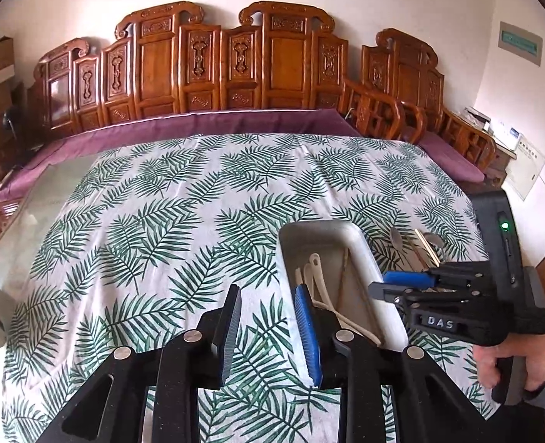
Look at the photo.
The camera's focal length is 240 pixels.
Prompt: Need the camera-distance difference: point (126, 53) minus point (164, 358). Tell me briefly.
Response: Something like 31.6 in.

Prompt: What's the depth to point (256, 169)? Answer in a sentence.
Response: It's roughly 20.4 in from the lens.

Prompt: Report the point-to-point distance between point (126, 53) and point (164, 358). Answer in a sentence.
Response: It's about 58.5 in.

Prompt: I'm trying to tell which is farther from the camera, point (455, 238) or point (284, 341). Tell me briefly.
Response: Farther: point (455, 238)

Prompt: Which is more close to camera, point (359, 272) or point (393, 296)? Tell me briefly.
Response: point (393, 296)

